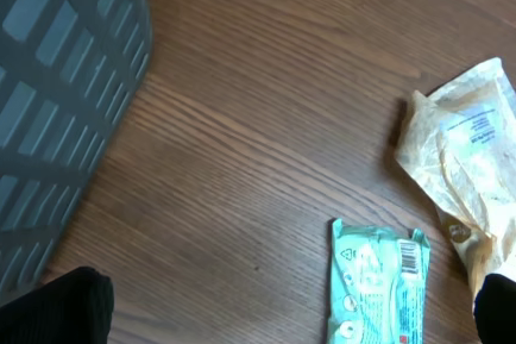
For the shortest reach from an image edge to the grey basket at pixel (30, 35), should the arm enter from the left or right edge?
left
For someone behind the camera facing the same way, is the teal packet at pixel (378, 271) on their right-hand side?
yes
